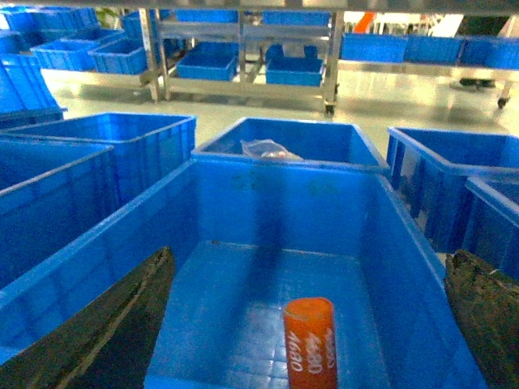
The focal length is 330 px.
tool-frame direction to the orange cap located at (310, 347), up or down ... down
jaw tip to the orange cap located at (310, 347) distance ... 15.4 cm
